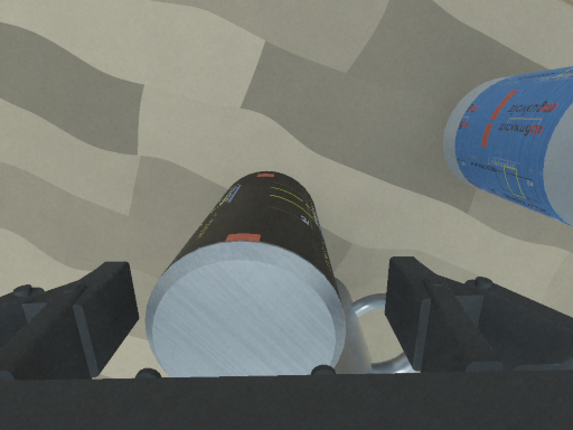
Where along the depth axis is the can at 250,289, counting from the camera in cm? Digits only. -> 9.1
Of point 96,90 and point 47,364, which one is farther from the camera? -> point 96,90
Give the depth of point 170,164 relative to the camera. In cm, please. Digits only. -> 20.2
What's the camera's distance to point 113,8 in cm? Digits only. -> 17.4
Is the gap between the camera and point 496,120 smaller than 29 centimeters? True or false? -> True
